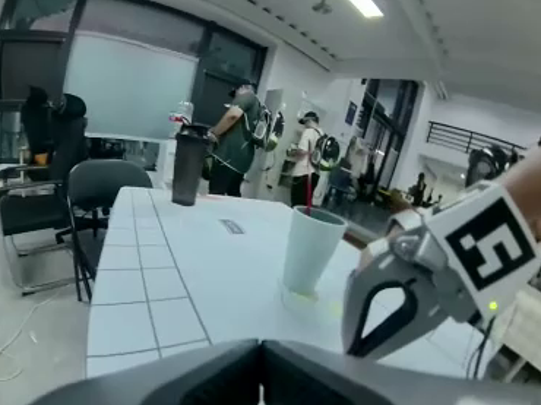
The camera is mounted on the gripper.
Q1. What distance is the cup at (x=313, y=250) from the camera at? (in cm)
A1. about 31.4 cm

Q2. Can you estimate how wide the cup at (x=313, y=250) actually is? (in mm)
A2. about 68 mm

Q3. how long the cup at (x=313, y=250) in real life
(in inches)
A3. about 5.7 in

